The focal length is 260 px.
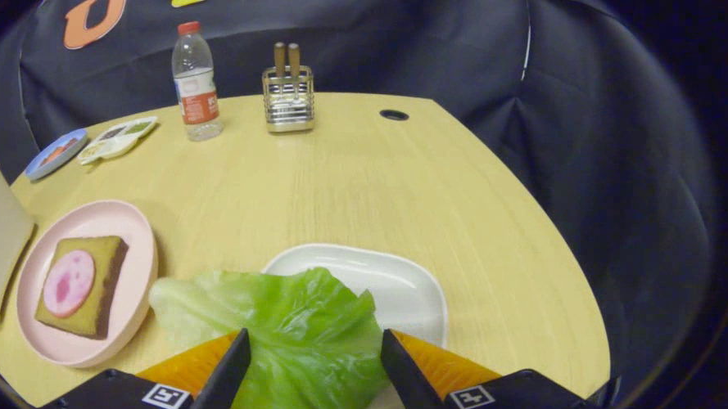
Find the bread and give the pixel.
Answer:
[83, 285]

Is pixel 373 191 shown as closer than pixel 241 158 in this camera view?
Yes

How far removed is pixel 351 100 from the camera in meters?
0.539

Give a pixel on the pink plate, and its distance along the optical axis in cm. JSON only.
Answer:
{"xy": [130, 232], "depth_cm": 17.5}

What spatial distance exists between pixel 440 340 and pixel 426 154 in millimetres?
297

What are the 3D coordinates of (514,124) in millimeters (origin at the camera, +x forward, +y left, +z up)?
(720, -502, 303)

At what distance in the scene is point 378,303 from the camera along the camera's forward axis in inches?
7.02

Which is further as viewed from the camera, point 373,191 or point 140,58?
point 140,58

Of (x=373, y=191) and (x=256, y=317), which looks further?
(x=373, y=191)

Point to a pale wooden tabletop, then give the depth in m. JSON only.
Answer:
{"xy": [368, 184], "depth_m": 0.304}

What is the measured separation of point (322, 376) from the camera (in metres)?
0.110

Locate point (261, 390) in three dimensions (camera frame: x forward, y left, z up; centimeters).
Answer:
(9.8, 5.0, -11.4)

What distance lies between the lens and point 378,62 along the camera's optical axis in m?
0.651

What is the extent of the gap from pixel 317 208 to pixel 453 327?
0.590 ft

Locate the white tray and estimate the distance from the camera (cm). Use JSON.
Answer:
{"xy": [400, 281], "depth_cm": 19.8}

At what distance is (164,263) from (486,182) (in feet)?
1.314

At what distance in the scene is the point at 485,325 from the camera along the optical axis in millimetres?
177

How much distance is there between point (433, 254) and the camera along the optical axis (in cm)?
23.2

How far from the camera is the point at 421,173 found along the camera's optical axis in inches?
13.28

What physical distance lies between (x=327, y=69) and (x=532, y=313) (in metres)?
0.751

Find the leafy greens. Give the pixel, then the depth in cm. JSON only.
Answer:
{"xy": [286, 339], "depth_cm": 12.6}

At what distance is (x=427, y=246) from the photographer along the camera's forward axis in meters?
0.239
